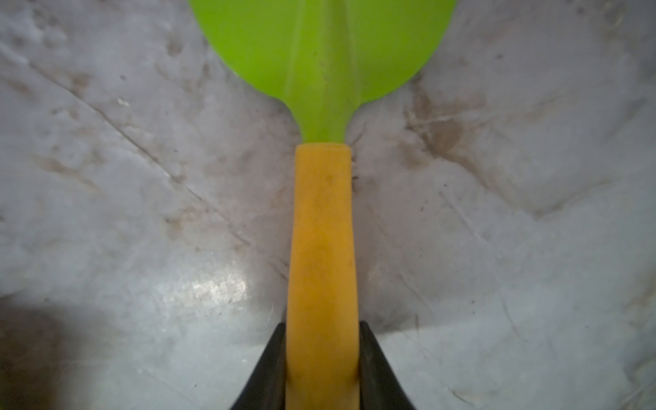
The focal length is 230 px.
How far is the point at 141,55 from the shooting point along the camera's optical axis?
0.223ft

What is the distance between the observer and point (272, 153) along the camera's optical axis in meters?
0.078

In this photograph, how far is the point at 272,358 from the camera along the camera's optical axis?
0.237 ft

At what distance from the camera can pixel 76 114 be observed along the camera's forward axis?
0.071m

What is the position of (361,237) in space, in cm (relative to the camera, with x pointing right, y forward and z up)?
(1.5, 8.8, -1.2)

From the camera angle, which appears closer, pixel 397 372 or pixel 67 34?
pixel 67 34

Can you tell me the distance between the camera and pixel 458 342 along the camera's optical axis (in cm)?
10.5

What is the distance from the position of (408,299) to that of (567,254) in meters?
0.069

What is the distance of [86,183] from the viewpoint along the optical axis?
7.6 cm

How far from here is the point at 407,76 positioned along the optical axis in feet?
0.221

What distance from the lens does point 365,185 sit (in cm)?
8.3

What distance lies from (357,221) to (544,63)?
0.079 meters

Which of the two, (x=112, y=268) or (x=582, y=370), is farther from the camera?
(x=582, y=370)

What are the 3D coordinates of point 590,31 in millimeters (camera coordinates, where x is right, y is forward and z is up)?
(87, 75, 52)

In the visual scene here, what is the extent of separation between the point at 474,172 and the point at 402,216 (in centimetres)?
3.0

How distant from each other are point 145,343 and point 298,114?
0.105 metres

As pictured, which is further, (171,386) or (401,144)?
(171,386)
